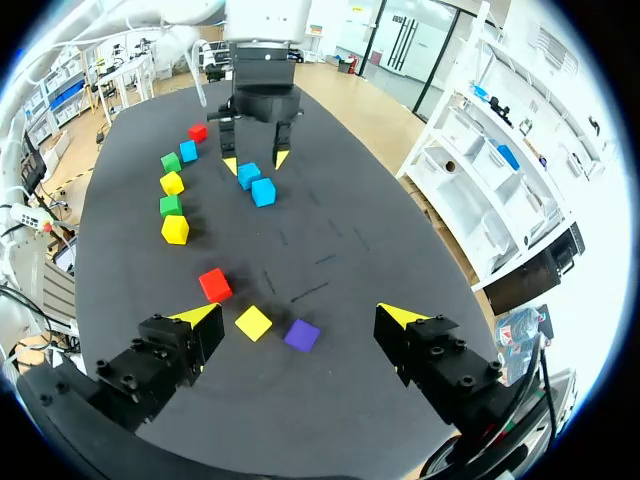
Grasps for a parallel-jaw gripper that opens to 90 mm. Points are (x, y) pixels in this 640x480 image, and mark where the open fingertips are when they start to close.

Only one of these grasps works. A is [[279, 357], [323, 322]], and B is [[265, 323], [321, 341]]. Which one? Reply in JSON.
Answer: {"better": "A", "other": "blocked"}

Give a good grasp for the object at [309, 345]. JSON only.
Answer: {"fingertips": [[280, 326], [318, 346]]}

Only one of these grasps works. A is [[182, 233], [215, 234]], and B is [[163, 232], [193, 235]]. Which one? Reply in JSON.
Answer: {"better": "B", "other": "finger_hits_object"}

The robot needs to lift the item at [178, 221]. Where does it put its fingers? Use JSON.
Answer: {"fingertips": [[166, 249], [190, 219]]}

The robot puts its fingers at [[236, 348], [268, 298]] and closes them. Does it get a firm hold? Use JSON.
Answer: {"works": true}

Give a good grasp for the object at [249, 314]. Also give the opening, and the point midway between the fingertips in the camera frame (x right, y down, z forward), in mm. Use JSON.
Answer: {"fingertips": [[239, 310], [271, 340]], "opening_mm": 53, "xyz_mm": [-63, 110, 231]}

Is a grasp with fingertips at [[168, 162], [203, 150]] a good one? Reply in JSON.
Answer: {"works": false, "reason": "blocked"}

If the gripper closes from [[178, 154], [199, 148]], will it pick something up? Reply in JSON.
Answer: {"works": true}

